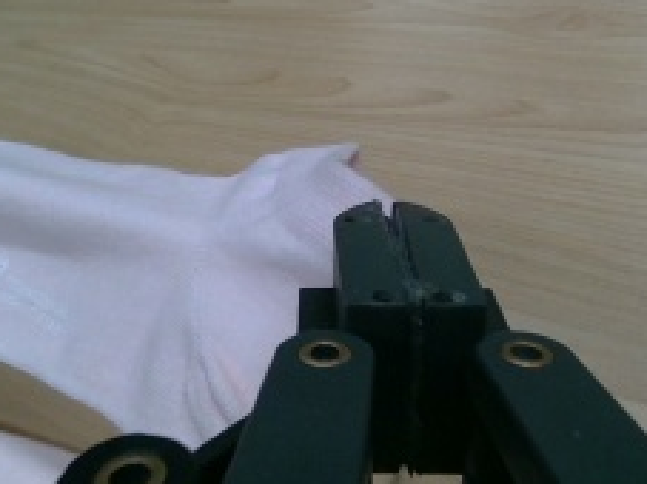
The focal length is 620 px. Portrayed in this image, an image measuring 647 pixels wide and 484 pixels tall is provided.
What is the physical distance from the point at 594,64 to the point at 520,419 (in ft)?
0.765

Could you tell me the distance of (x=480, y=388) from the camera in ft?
0.235

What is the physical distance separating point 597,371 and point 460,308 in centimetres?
11.9

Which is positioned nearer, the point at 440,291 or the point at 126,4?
the point at 440,291

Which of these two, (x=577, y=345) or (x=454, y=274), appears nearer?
(x=454, y=274)

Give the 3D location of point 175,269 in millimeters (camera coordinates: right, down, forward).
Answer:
(-40, 7, 169)

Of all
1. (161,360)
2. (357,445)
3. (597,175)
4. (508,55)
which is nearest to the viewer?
(357,445)

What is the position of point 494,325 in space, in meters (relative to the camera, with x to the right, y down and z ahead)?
(0.023, 0.011, 0.085)

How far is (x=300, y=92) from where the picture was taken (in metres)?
0.297

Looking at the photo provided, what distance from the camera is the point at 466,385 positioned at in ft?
0.263

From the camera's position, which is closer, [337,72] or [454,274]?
[454,274]

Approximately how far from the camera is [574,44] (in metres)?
0.266

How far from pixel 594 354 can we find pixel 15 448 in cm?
18.8

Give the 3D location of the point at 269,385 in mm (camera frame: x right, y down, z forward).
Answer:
(-6, 15, 67)

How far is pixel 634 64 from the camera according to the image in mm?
248

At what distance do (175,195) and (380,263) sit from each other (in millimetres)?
105

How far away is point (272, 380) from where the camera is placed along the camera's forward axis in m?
0.068

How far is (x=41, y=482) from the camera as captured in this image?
0.658 feet

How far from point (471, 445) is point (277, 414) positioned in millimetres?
30

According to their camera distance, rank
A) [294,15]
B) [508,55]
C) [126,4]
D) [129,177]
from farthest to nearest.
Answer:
[126,4] → [294,15] → [508,55] → [129,177]

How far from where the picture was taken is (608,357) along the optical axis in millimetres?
178

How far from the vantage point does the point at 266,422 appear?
0.201 ft

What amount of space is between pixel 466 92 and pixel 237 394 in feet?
0.582
